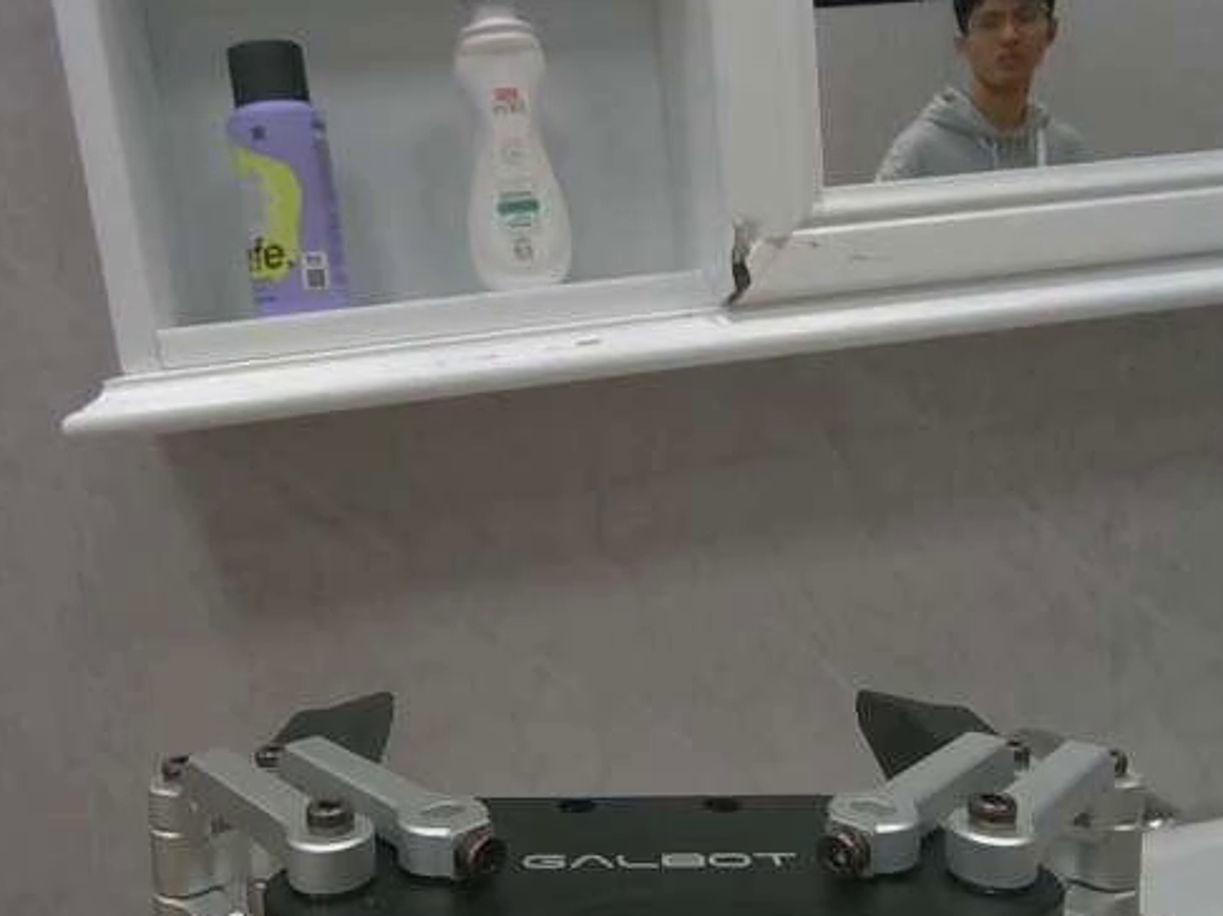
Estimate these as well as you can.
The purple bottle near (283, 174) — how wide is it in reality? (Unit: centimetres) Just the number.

3.7

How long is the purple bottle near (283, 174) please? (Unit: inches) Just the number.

4.7

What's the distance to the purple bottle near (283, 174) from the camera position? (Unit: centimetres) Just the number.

44.5

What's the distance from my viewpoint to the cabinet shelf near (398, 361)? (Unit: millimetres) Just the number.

444

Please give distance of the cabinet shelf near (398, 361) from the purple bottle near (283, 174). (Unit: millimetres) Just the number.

99

